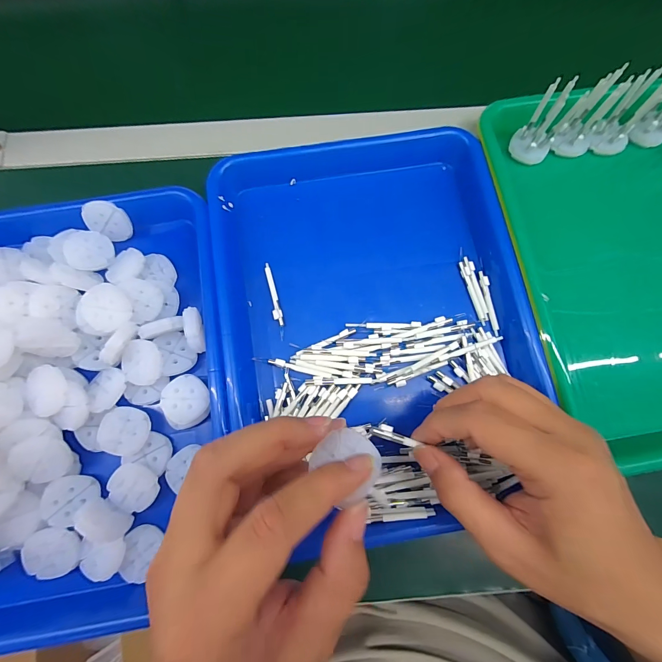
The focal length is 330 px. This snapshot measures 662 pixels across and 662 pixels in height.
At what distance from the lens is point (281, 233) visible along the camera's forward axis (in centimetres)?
31.2

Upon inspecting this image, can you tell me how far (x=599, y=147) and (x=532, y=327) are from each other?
20.1cm

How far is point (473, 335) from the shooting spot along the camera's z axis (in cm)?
28.3

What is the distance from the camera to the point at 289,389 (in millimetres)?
276

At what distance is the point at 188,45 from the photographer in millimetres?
1145

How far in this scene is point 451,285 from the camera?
29.7cm

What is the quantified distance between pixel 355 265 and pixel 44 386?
10.35 inches

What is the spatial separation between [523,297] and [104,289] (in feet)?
1.098

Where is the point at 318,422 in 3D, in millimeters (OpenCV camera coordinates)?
(-6, 44, 160)

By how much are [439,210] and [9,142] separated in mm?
438

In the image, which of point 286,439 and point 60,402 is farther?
point 60,402

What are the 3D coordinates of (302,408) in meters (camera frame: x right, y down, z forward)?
(-0.022, 0.063, 0.268)

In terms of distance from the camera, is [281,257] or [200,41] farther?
[200,41]

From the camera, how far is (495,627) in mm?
285

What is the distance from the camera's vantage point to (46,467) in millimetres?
251

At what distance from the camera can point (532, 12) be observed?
3.773 ft

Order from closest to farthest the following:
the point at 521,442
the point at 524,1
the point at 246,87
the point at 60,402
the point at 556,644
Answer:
the point at 521,442 < the point at 60,402 < the point at 556,644 < the point at 524,1 < the point at 246,87

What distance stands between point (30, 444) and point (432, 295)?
1.103 feet

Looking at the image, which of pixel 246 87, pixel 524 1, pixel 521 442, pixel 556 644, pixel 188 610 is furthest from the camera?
pixel 246 87

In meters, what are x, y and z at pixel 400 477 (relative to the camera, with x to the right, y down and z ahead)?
(0.054, 0.111, 0.249)

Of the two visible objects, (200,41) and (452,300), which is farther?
(200,41)

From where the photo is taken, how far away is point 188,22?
3.614 feet

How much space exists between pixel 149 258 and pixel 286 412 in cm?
18.3
